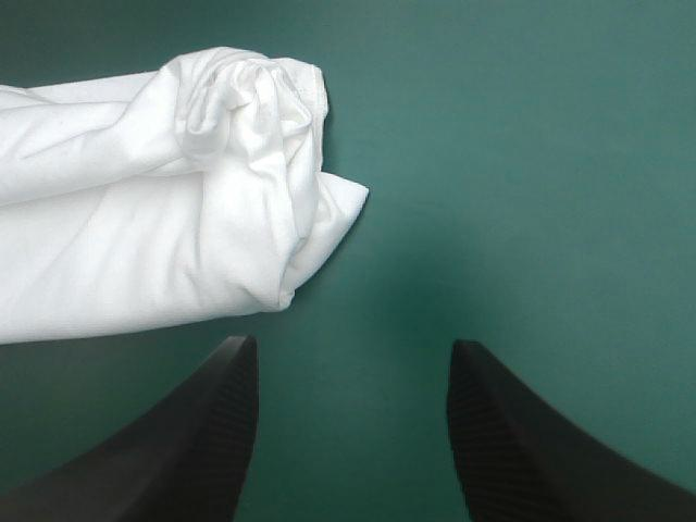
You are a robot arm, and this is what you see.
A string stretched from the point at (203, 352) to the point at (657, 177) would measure 9.4 inches.
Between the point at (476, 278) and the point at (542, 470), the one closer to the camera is the point at (542, 470).
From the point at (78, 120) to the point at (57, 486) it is 9.7 inches.
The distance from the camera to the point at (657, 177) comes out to 10.0 inches.
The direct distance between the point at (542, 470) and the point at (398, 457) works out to 8.2 inches.
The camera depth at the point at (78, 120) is 10.7 inches.
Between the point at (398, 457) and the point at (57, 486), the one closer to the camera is the point at (57, 486).
